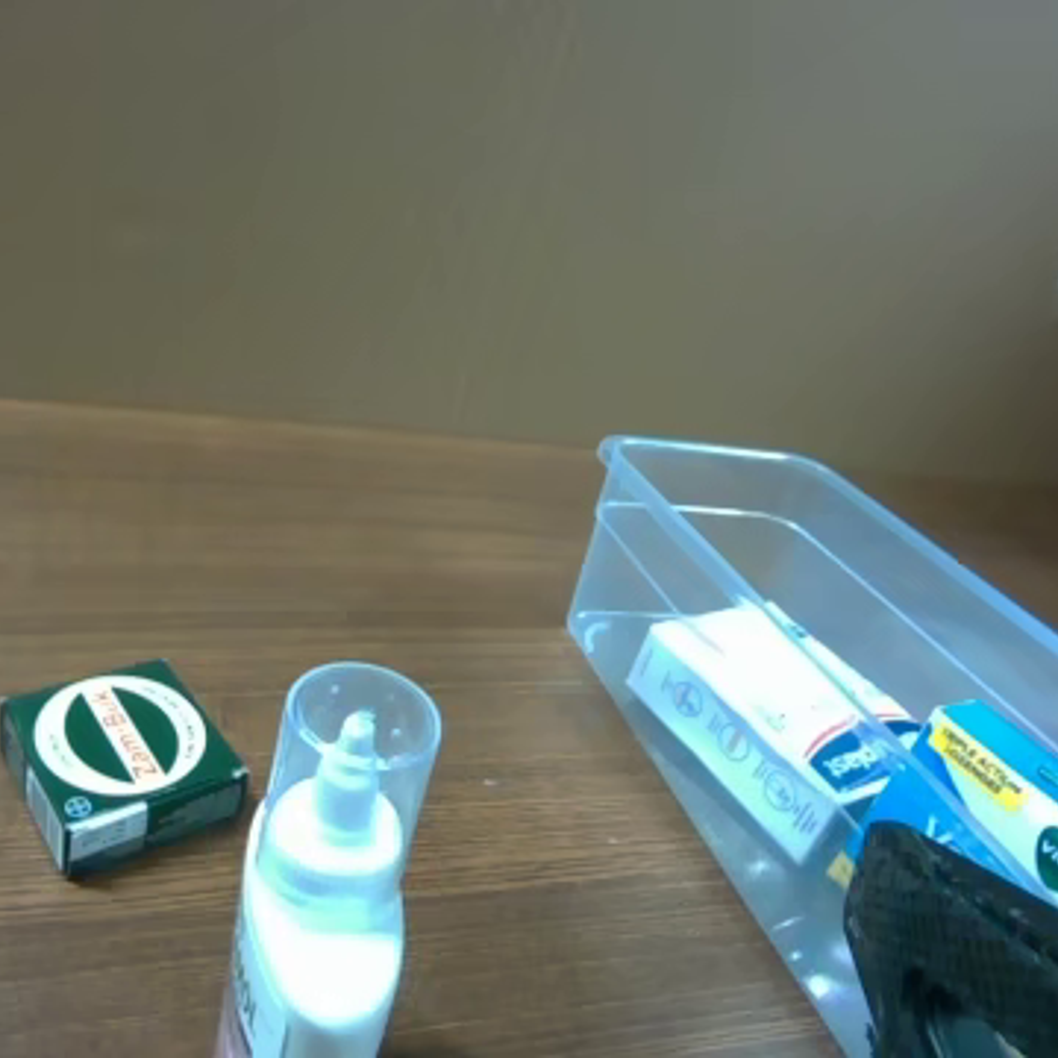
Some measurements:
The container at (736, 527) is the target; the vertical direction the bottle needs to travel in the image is up.
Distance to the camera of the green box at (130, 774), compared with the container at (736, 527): closer.
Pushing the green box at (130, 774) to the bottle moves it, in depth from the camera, closer
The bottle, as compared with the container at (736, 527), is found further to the left in the image.
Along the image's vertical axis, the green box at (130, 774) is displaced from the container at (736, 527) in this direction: down.
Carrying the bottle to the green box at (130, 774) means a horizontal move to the left in the frame.
